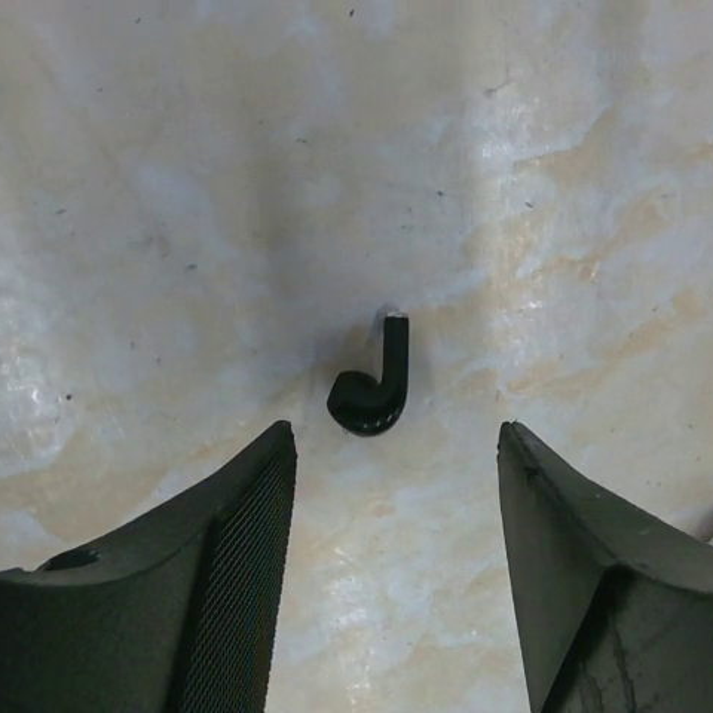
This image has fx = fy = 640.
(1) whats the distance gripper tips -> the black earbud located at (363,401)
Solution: approximately 0.018 meters
